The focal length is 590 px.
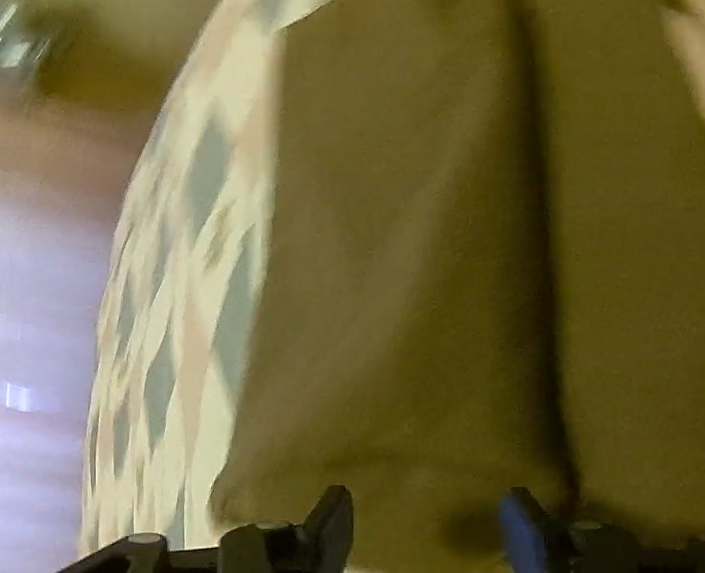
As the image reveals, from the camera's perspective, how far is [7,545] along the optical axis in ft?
4.877

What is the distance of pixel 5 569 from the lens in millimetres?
1461

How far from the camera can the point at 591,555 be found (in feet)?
0.262

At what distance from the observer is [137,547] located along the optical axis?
0.293ft

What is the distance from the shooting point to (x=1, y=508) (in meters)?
1.509

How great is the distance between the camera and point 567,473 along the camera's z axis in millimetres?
135

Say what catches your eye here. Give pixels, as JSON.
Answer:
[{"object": "patterned bedcover", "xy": [186, 267]}]

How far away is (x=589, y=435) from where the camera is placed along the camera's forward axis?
130mm
